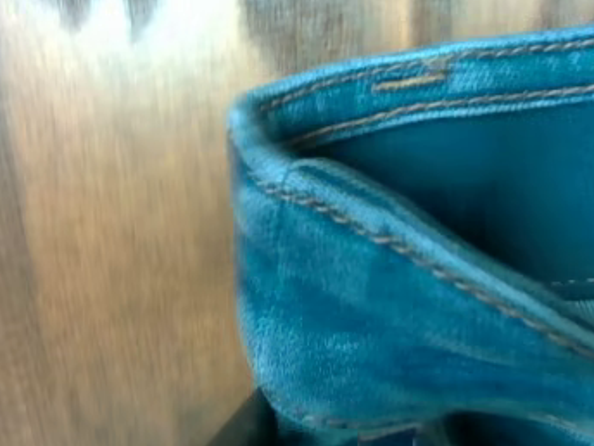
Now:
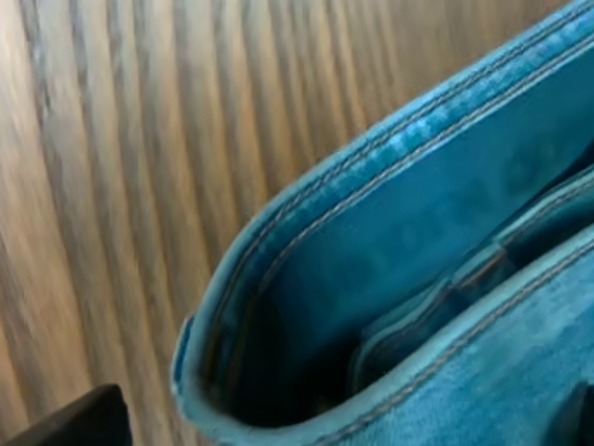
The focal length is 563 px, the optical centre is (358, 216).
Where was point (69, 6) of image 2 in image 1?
out of view
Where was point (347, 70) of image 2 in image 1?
out of view
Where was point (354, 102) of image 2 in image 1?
out of view
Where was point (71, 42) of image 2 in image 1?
out of view
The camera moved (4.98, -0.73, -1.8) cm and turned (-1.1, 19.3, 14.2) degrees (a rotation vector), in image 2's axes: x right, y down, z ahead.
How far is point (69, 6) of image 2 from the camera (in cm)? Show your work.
In image 1: out of view, so can't triangulate
Depth by eye ≈ 10.1 cm
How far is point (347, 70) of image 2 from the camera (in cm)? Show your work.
In image 1: out of view, so can't triangulate
Depth by eye ≈ 11.4 cm
